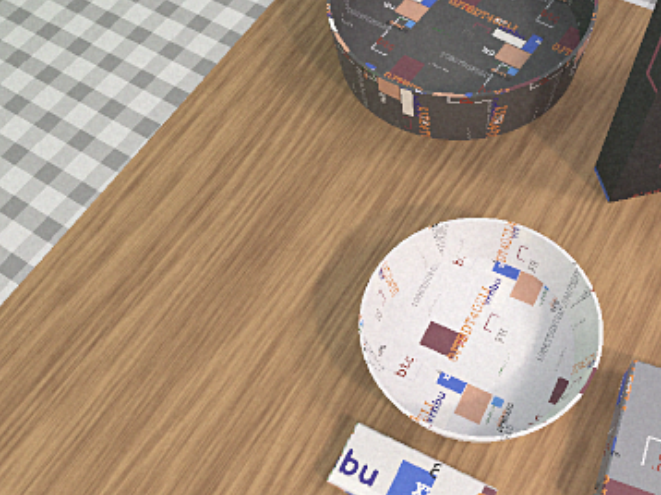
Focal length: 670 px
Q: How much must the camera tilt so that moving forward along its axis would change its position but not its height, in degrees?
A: 59 degrees.
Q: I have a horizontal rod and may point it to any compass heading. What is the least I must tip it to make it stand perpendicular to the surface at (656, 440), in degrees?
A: 90 degrees.
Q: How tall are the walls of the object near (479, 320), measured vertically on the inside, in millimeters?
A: 23 mm.
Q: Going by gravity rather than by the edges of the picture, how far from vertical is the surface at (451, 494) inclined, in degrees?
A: 90 degrees.
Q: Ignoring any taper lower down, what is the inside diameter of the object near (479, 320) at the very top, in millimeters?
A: 92 mm.
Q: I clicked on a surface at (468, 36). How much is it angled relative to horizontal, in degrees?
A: 0 degrees.
